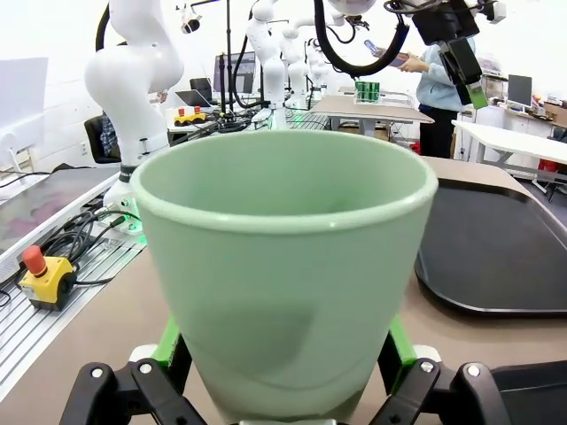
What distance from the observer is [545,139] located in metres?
1.244

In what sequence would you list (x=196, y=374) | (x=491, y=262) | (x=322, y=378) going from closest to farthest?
(x=322, y=378), (x=196, y=374), (x=491, y=262)

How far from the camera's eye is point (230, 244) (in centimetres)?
5.4

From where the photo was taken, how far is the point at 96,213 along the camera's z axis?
585 mm

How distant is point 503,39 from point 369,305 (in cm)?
498.5

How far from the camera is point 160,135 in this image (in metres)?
0.604

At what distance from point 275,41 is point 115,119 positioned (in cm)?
125.9

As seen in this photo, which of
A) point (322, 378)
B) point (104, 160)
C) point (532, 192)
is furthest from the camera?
point (532, 192)

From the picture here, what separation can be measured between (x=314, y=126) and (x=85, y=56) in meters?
2.395

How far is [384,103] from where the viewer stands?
1.875 m

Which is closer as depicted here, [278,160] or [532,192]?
[278,160]

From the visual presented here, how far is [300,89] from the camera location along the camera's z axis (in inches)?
89.28

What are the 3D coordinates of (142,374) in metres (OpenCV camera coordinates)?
(-0.044, 0.047, 0.083)

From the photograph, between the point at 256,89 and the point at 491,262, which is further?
the point at 256,89

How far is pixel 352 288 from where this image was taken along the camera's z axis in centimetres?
6.1

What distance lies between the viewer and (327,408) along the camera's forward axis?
89mm

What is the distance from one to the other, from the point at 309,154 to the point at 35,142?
1371 mm

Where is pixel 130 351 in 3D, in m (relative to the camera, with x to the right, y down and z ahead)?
(-0.120, 0.102, 0.213)

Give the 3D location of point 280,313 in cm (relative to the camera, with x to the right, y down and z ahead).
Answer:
(-0.1, 1.9, 6.1)

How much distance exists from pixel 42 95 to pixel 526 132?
171.85 inches

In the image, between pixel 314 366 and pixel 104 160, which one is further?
pixel 104 160

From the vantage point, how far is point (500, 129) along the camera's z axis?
1291 millimetres
